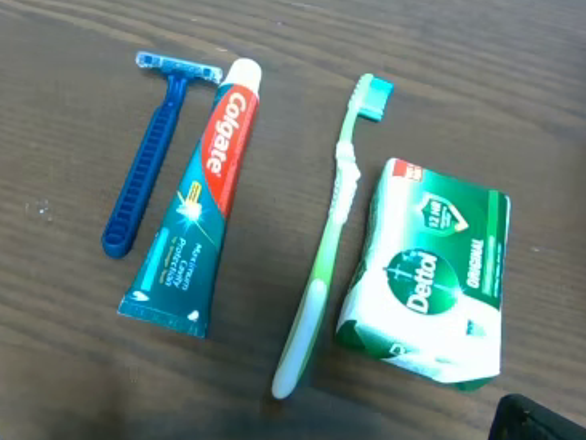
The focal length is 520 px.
1. the green soap pack broader than 30 millimeters
Reply YES or NO.
YES
2. How far is the blue razor from me, looking through this camera? No need to be exact.
271 millimeters
3. If you stretched a string from the toothbrush at column 372, row 93 straight to the green soap pack at column 421, row 311, how long would it be? No need to be exact.
138 millimeters
4. Compute the norm of the vector from the blue razor at column 183, row 71 to the toothpaste tube at column 168, row 298. No need to be exact.
130 millimeters
